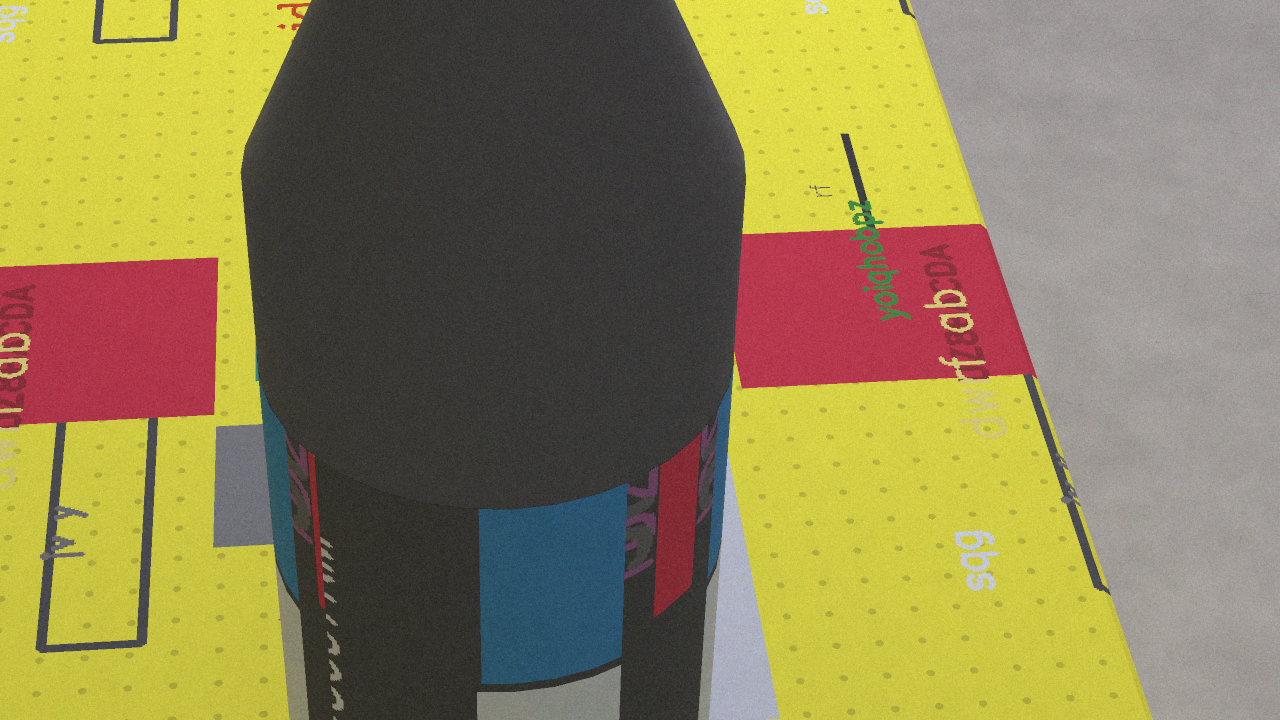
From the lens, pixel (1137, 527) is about 1552 millimetres away.
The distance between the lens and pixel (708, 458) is 405 millimetres.
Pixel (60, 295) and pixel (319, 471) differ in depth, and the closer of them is pixel (319, 471).
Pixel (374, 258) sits 360 millimetres from the camera.
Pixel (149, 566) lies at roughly 581 millimetres from the camera.
